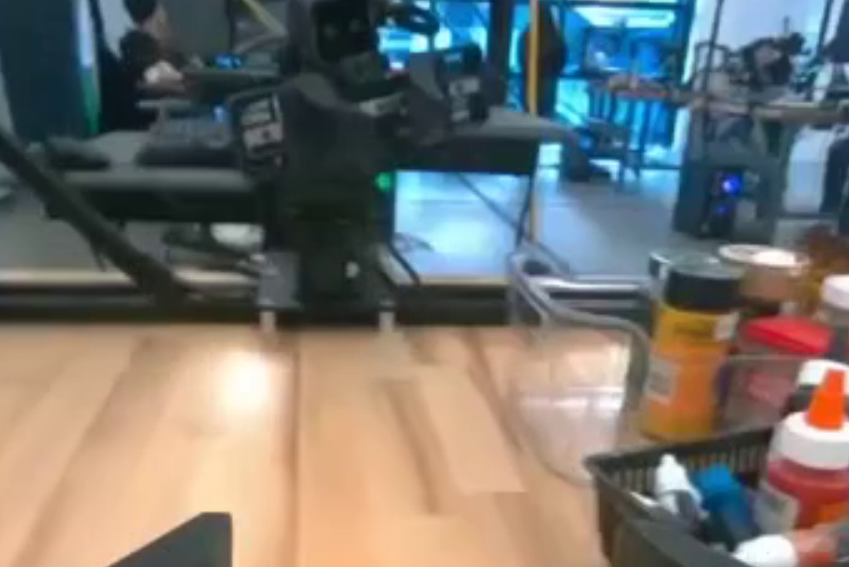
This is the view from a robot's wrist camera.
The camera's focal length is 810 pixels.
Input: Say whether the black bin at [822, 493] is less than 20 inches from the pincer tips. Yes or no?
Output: yes
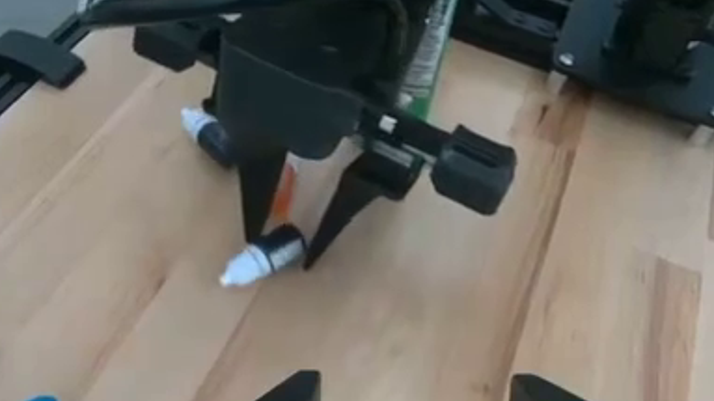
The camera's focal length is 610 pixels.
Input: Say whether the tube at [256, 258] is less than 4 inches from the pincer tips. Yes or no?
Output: no
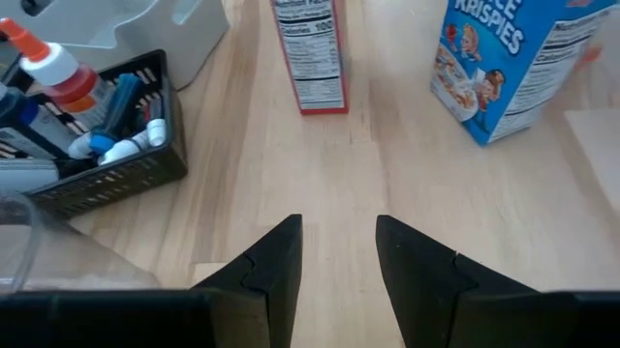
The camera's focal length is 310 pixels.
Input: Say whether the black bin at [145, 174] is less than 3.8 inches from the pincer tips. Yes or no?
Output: no
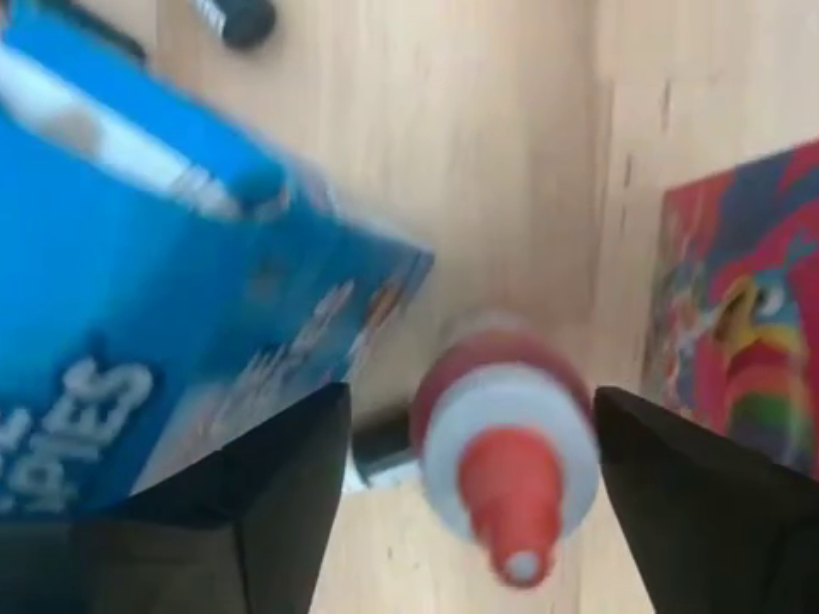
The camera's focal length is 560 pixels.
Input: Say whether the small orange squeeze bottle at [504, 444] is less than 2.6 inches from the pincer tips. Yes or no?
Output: yes
